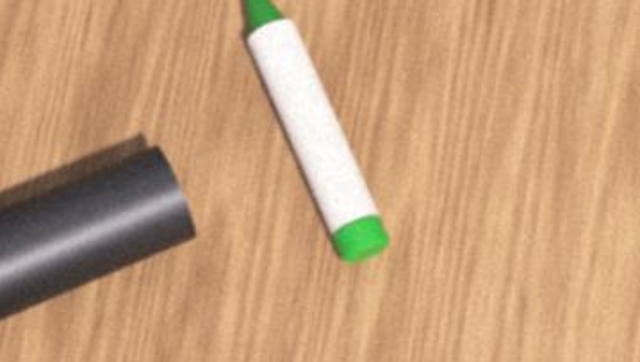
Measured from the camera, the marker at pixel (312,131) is 60.5 cm away.
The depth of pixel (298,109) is 60.7 cm.
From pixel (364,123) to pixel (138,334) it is 8.5 cm.
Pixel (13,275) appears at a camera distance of 57.8 cm.
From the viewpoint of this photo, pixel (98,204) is 58.3 cm away.
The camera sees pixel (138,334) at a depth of 60.0 cm.
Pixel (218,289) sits 60.5 cm from the camera.
